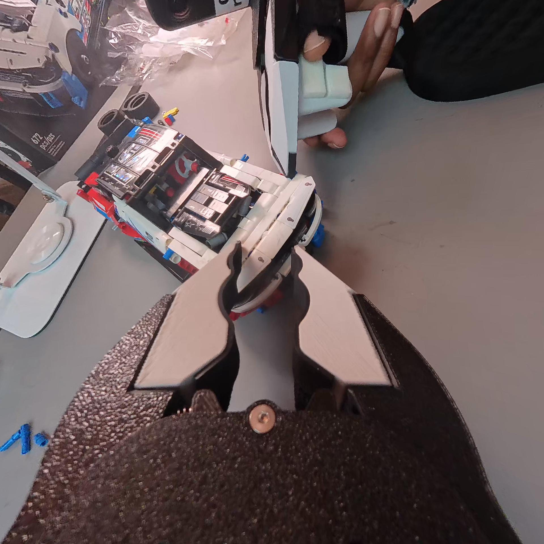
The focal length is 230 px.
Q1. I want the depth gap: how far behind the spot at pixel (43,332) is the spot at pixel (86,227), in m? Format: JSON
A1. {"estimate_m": 0.048}

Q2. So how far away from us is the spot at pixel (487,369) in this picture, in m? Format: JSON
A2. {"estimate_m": 0.120}

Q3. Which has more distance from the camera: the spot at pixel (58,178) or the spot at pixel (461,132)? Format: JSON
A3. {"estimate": "spot at pixel (58,178)"}

